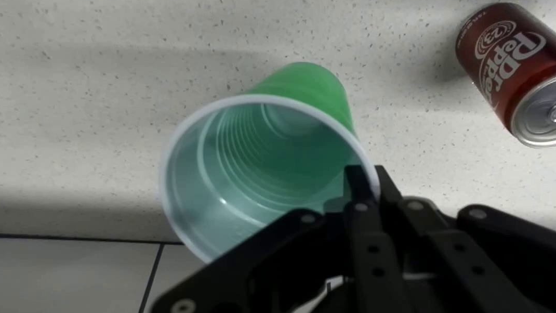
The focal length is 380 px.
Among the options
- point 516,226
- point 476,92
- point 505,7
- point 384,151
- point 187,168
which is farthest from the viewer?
point 384,151

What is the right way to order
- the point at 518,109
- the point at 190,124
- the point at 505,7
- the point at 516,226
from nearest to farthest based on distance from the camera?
the point at 516,226, the point at 190,124, the point at 518,109, the point at 505,7

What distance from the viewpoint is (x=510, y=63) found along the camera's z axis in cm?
23.0

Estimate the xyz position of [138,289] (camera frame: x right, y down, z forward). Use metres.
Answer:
(-0.164, 0.157, 0.459)

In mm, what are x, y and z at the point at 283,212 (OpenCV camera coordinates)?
(3, 30, 202)

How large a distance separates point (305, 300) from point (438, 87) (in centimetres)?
26.3

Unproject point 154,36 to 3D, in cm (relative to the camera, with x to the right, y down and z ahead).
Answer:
(-10.0, -9.7, 31.3)

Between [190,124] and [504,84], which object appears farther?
[504,84]

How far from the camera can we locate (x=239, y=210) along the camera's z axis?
0.635ft

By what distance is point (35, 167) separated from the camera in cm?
41.9

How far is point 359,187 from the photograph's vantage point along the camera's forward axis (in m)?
0.14

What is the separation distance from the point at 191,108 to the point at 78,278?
0.890 feet

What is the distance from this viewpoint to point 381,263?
0.09 m

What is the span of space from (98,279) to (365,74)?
0.39m

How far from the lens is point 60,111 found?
1.210 feet

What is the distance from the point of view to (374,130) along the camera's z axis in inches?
14.00

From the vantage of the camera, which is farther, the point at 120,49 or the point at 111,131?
the point at 111,131

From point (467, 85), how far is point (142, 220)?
38.4 cm

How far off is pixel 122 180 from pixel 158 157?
0.191 ft

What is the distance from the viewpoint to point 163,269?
1.567 feet

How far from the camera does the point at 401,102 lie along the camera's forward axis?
1.096 ft

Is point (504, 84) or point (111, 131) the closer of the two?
point (504, 84)

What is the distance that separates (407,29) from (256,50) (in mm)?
120
